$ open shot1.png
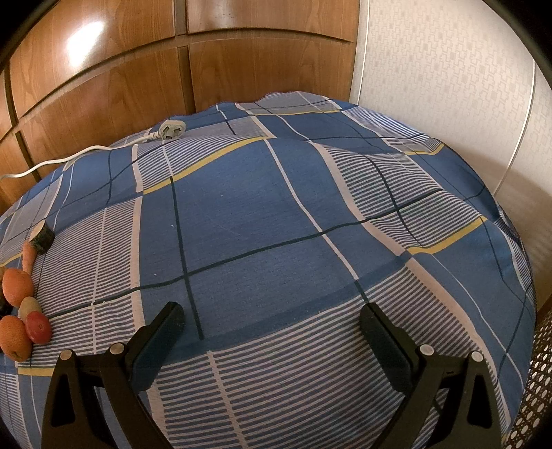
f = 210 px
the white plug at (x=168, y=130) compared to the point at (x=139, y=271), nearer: the point at (x=139, y=271)
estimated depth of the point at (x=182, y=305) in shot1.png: 4.5 inches
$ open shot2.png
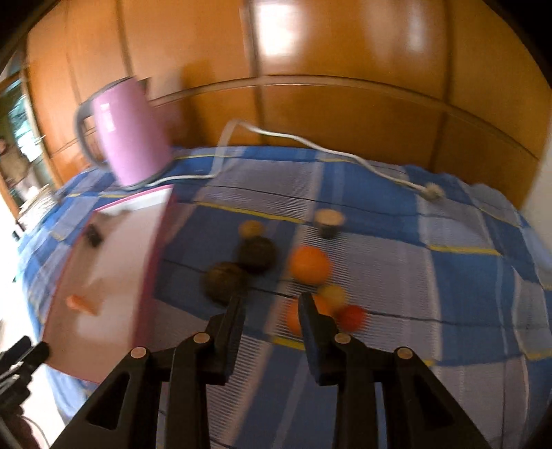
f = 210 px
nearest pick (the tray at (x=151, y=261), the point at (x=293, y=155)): the tray at (x=151, y=261)
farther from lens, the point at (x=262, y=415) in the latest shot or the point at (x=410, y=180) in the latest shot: the point at (x=410, y=180) in the latest shot
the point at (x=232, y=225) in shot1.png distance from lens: 6.1 inches
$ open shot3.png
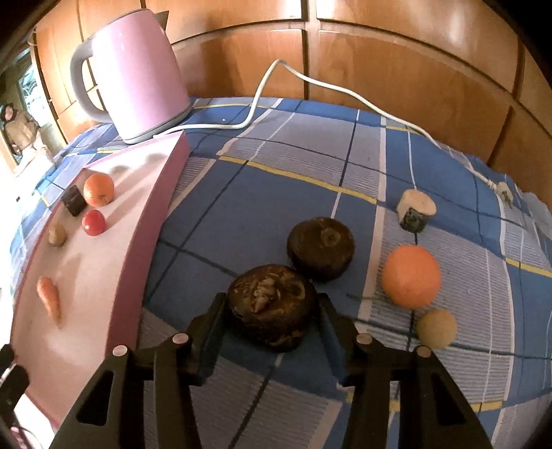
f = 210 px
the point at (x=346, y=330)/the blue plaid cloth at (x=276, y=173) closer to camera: the point at (x=346, y=330)
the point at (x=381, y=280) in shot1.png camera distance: 4.8 inches
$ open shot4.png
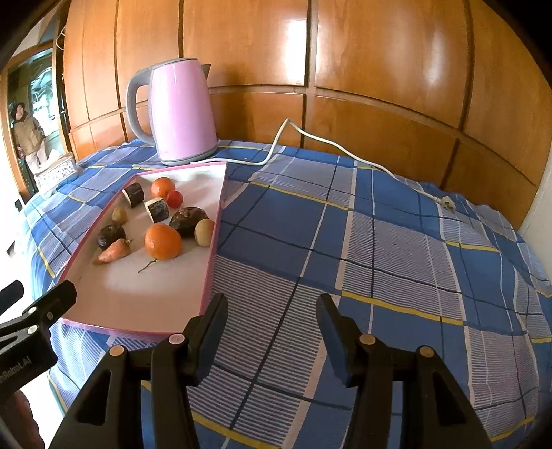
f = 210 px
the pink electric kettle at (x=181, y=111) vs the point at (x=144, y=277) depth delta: 6.0 inches
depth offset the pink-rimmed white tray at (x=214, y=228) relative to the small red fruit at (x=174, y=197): -2.7 inches
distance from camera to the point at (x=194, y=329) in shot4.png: 3.2 inches
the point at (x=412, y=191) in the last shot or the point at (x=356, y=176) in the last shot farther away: the point at (x=356, y=176) in the last shot
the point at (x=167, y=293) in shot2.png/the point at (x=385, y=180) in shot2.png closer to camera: the point at (x=167, y=293) in shot2.png
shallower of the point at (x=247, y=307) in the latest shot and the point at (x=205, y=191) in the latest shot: the point at (x=247, y=307) in the latest shot
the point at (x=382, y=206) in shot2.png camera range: 11.2 inches
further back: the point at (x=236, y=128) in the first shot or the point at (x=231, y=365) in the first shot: the point at (x=236, y=128) in the first shot
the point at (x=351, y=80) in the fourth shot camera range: 13.8 inches
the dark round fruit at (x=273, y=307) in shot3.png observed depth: 4.0 inches
